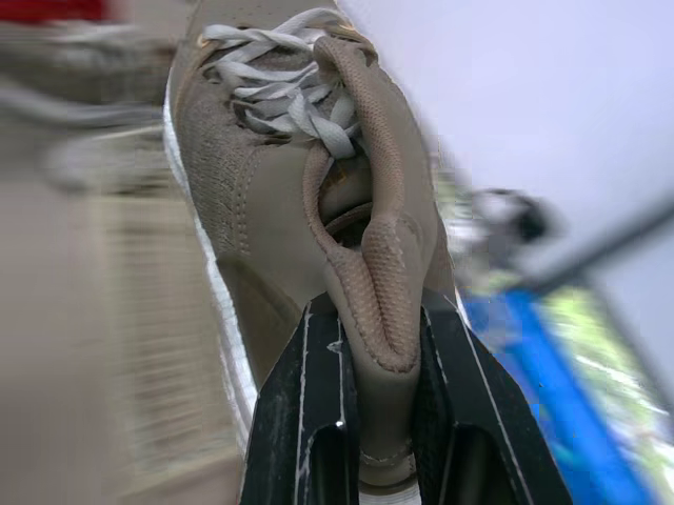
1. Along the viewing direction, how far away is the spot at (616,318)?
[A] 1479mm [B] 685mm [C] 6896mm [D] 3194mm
B
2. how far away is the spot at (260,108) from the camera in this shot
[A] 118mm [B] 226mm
A
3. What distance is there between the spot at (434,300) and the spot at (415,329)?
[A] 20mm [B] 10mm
B
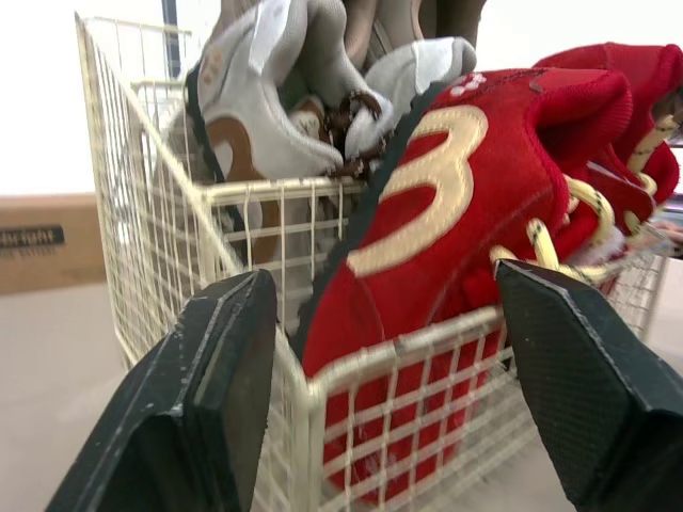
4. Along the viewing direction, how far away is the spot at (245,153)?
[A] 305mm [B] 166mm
B
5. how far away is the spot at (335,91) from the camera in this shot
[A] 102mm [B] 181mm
B
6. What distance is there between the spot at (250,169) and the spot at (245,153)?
6mm.
